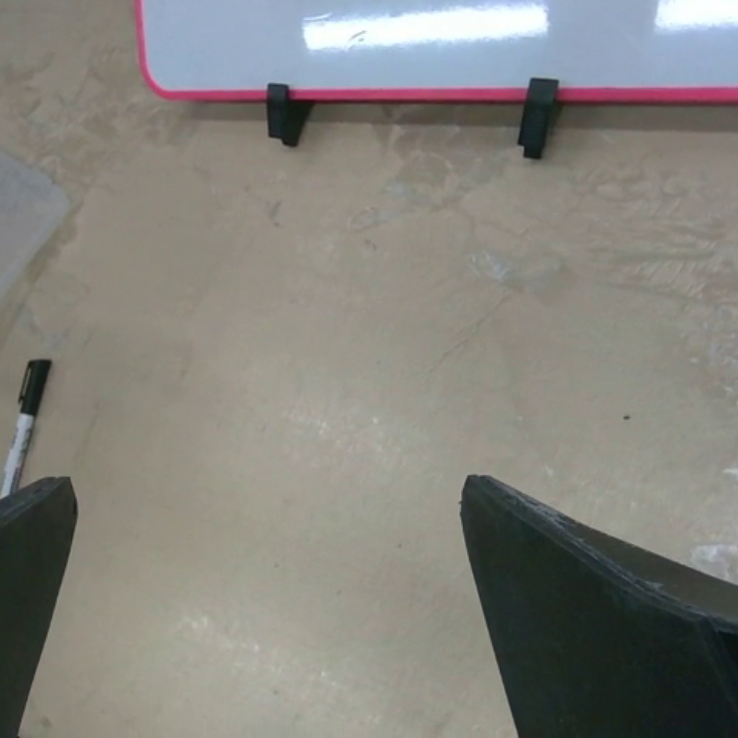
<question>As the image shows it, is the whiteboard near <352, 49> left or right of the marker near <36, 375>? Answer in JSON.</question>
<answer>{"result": "right"}</answer>
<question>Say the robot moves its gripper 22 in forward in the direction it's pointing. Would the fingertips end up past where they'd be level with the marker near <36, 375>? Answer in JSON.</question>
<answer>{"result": true}</answer>
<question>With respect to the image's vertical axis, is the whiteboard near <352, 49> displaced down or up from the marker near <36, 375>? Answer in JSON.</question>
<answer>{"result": "up"}</answer>
